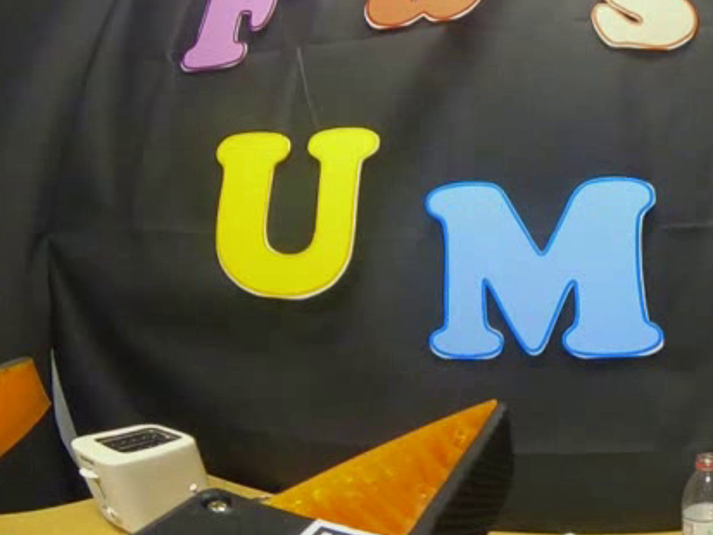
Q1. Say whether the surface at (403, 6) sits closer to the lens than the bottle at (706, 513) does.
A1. no

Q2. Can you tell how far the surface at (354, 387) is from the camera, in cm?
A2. 92.1 cm

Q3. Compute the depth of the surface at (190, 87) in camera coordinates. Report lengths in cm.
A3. 109.9 cm

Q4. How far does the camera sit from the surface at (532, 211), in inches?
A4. 31.5 in

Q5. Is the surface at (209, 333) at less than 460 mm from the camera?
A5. no

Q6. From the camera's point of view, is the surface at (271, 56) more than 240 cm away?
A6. no

